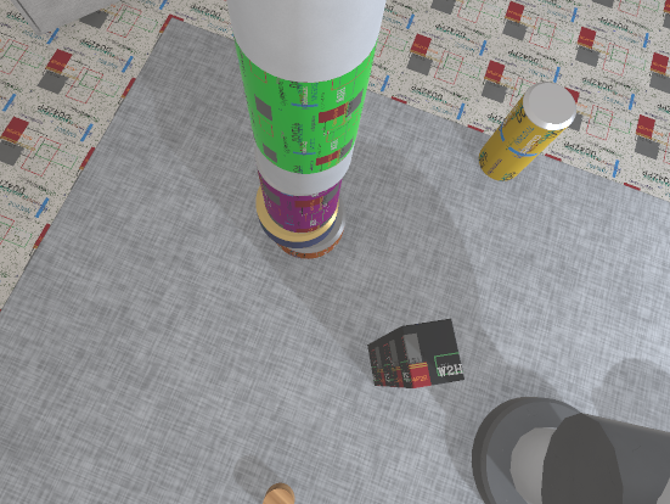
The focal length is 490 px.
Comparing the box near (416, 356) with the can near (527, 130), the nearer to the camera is the box.
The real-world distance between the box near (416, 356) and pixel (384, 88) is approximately 1.11 m.
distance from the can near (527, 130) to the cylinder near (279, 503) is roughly 0.43 m
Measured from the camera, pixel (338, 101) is 0.26 m away.
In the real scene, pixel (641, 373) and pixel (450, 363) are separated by 0.33 m, point to point.
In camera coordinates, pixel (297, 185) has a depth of 0.37 m.
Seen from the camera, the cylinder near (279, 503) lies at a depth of 0.47 m.
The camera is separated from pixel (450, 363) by 0.35 m.
